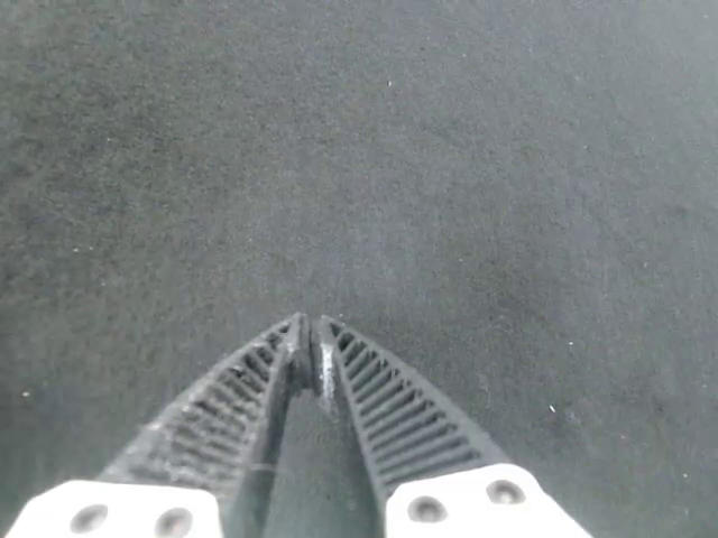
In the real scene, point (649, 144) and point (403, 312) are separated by 155 millimetres, point to point.
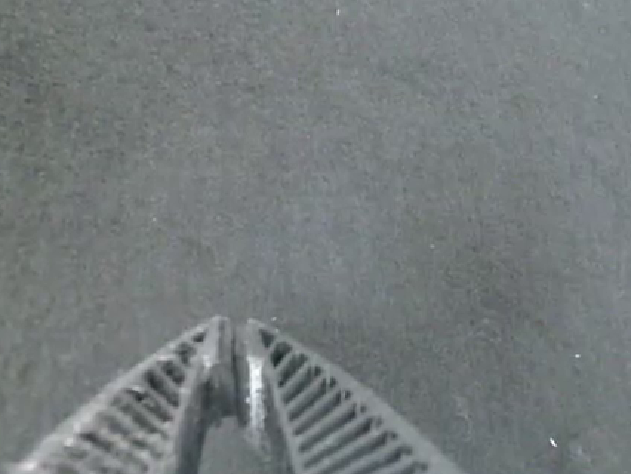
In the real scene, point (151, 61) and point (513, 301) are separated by 123 millimetres, point to point.
